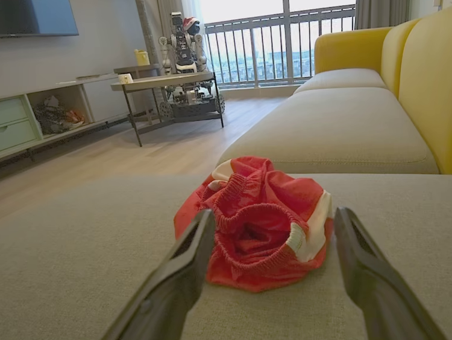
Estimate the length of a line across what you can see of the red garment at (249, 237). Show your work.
Real span ~ 14.3 cm
Edge pixels: (237, 287), (269, 160)
Span in pixels = sqrt((269 - 237)**2 + (287 - 160)**2) = 131 px
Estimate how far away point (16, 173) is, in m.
2.019
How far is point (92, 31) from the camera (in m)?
2.859
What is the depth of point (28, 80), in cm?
231.8
